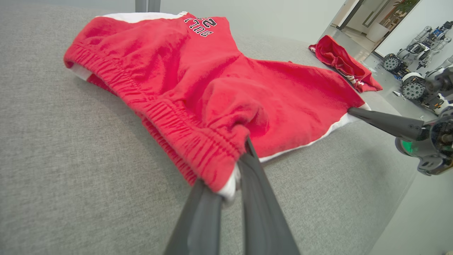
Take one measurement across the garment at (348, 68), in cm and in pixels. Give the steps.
True size ~ 21.0 cm
Endpoints: (318, 42), (373, 90)
Size in pixels = sqrt((373 - 318)**2 + (90 - 42)**2) = 73 px
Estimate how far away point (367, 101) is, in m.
0.40
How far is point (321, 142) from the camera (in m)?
0.23
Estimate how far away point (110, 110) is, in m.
0.15
